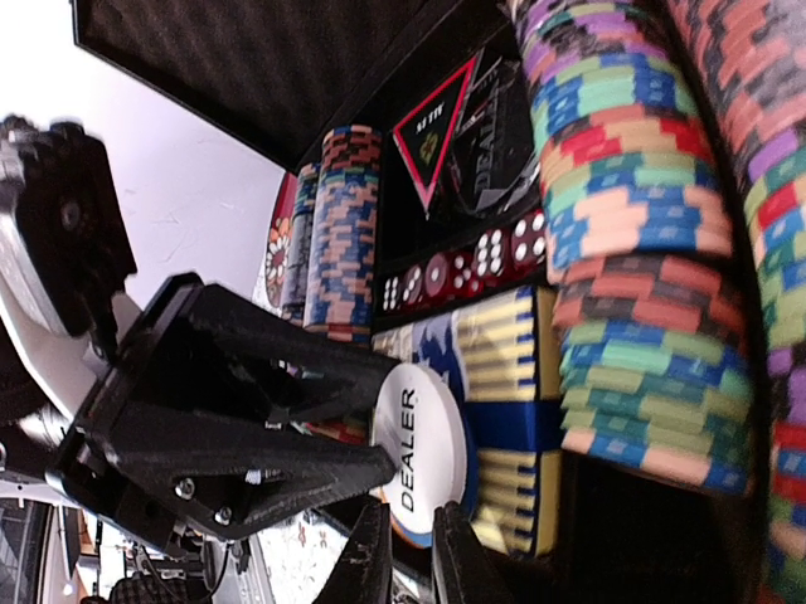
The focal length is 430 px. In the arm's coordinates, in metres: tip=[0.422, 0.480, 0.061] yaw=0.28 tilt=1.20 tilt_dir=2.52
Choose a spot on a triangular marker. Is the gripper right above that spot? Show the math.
Triangular marker: pixel (423, 132)
Where the gripper would land: (465, 512)
Gap right in the image ≈ -0.014 m
Gap up in the image ≈ 0.137 m
Image right, in the arm's axes = (cos(yaw), sin(yaw)) = (cos(0.28), sin(0.28)) = (0.961, 0.276)
Image up, in the arm's axes = (-sin(yaw), cos(yaw)) = (-0.276, 0.961)
Move = gap right × image right + gap up × image up = -0.014 × (0.961, 0.276) + 0.137 × (-0.276, 0.961) = (-0.051, 0.128) m
Target = tip + move = (0.422, 0.480) + (-0.051, 0.128) = (0.371, 0.608) m
Length of the move = √((-0.051)² + 0.128²) = 0.138 m
Lined up (within 0.02 m)? 0.138 ≥ 0.02, so no
